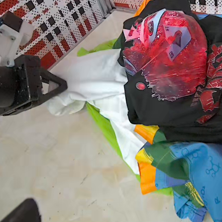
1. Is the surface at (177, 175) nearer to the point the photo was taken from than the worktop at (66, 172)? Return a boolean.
true
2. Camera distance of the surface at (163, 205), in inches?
14
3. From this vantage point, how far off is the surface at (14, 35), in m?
0.39
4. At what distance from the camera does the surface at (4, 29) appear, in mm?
393
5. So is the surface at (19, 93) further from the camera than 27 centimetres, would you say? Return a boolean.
true
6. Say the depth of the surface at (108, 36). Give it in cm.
69
